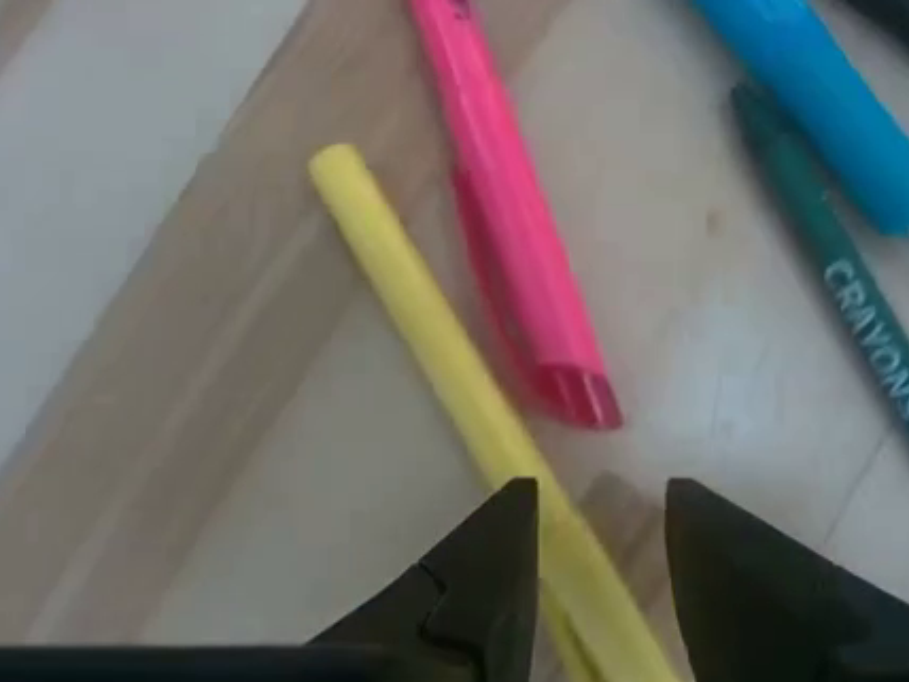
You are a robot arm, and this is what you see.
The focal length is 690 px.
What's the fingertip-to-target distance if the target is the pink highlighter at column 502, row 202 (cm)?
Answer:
5.3
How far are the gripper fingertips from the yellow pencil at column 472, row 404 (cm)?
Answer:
2.8
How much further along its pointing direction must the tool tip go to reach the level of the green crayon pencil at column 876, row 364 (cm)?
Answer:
2.5
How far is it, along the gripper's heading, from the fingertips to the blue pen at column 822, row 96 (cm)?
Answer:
3.5
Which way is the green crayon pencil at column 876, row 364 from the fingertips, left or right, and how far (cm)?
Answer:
right 5.2
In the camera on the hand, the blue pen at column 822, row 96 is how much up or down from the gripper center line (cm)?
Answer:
up 6.1
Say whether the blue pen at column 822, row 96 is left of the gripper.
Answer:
No.
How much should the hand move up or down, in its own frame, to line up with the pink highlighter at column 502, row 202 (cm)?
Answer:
up 4.4
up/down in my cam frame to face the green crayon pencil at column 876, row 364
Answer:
up
